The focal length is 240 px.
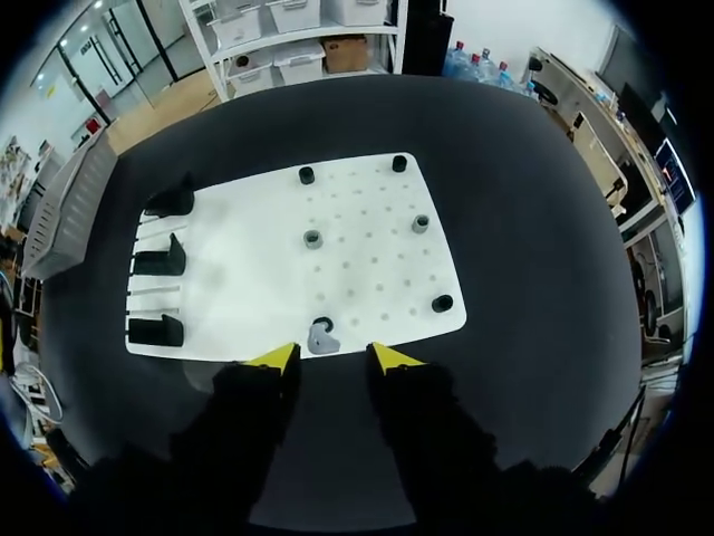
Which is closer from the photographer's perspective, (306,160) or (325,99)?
(306,160)

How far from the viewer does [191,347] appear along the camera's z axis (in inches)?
5.83

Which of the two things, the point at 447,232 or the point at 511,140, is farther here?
the point at 511,140

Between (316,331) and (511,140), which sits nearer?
(316,331)

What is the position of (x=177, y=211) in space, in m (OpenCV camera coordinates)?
(-0.149, -0.044, 0.172)

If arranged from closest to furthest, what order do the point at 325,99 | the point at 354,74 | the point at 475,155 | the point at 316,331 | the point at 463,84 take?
the point at 316,331 → the point at 475,155 → the point at 325,99 → the point at 463,84 → the point at 354,74

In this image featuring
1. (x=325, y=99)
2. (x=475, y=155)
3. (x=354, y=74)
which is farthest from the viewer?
(x=354, y=74)

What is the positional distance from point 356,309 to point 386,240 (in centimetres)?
5.5

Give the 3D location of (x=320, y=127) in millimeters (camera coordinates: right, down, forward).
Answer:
(-23, -142, 224)

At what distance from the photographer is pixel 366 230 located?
0.173m

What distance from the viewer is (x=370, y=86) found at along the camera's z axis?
0.255 metres

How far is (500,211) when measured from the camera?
0.181 m

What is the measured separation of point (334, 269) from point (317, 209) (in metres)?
0.051

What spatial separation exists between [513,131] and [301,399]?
39.1cm

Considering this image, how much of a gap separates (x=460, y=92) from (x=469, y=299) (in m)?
0.311

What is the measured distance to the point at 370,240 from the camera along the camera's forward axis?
171 millimetres

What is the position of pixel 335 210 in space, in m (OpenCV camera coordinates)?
(-0.006, -0.039, 0.180)

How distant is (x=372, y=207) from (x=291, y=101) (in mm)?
199

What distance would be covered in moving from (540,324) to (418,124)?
0.237 meters

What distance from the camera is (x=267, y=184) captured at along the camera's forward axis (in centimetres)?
19.3

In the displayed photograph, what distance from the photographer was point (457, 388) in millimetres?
136

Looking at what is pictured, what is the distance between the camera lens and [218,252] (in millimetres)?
173

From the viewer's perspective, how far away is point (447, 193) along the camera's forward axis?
0.618ft
